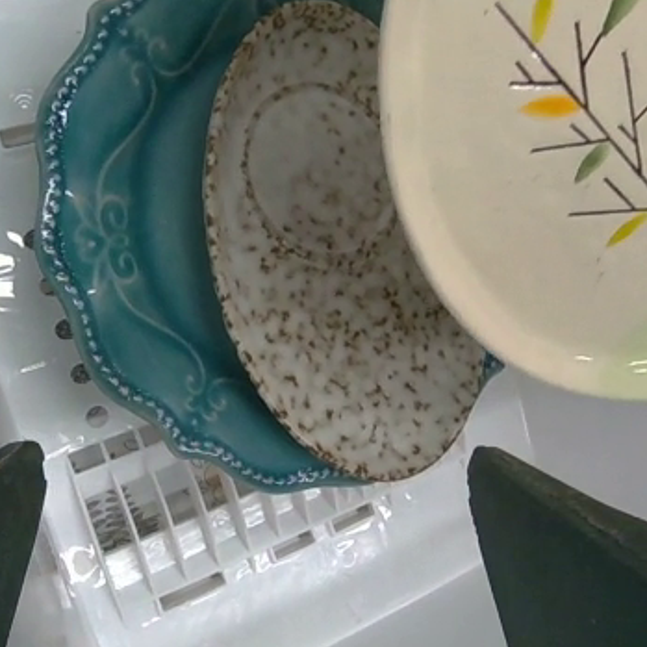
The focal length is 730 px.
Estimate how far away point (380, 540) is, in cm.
34.2
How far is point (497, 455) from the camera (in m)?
0.139
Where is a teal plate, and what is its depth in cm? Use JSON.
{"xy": [125, 108], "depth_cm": 23.8}
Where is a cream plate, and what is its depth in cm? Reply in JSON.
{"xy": [629, 136], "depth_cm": 18.4}
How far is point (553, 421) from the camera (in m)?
0.349
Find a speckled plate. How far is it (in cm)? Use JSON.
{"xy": [356, 358], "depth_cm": 26.4}
